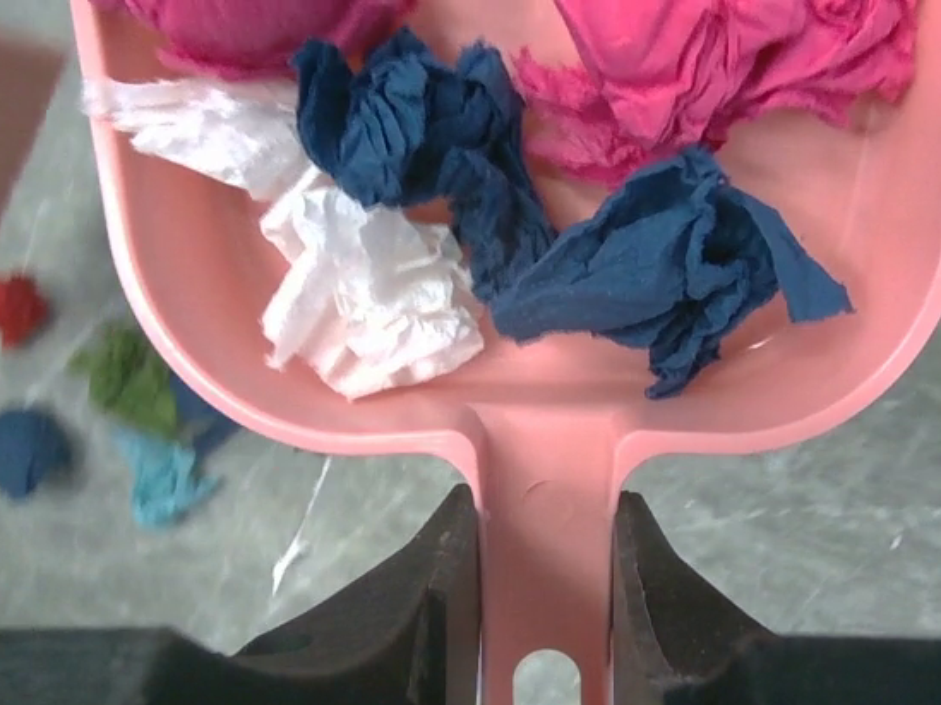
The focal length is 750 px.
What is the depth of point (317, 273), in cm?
13.5
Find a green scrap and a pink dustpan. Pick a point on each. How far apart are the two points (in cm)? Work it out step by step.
Green scrap: at (120, 364), depth ≈ 43.9 cm
Pink dustpan: at (539, 419), depth ≈ 13.4 cm
Difference across the image ≈ 26.7 cm
Depth difference = 43.9 − 13.4 = 30.5 cm
Total distance = √(difference across the image² + depth difference²) = √(26.7² + 30.5²) = 40.5 cm
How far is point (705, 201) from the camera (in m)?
0.14
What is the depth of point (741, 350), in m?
0.16
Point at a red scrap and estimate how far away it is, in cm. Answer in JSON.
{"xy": [9, 304], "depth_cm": 42.5}
